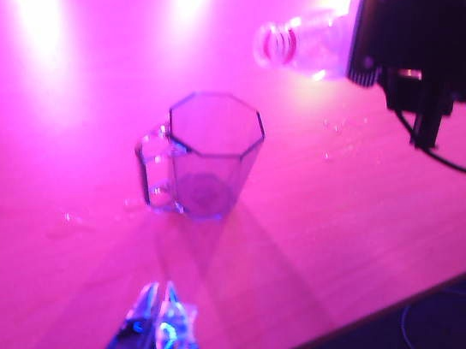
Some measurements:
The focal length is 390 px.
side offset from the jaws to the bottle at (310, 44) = 93 mm to the right
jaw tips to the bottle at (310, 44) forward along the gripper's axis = 238 mm
